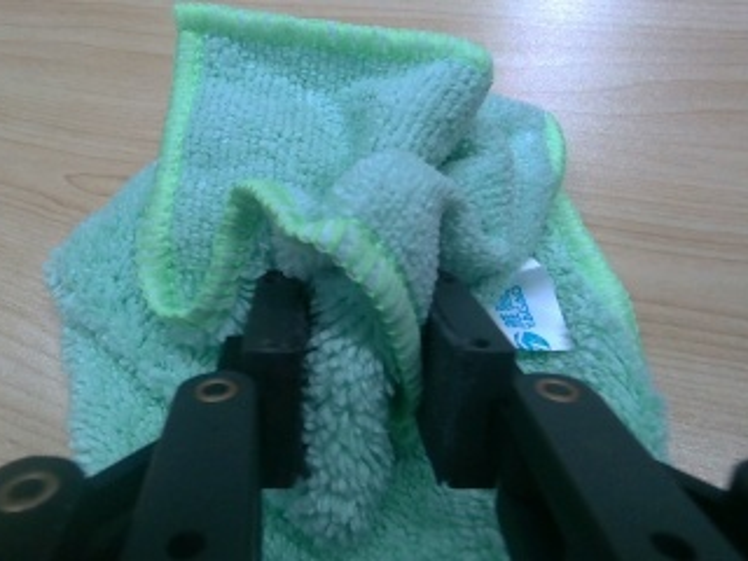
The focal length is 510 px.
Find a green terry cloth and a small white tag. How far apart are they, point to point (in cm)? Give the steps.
Green terry cloth: pixel (358, 176), depth: about 7.9 cm
Small white tag: pixel (524, 312), depth: about 9.7 cm
Gap in the image plane: about 4.0 cm
Depth gap = 9.7 - 7.9 = 1.8 cm
Total distance = sqrt(gap in the image plane^2 + depth gap^2) = sqrt(4.0^2 + 1.8^2) = 4.4 cm
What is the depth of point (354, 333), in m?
0.079
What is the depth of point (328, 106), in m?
0.109
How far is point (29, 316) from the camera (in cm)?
13.4
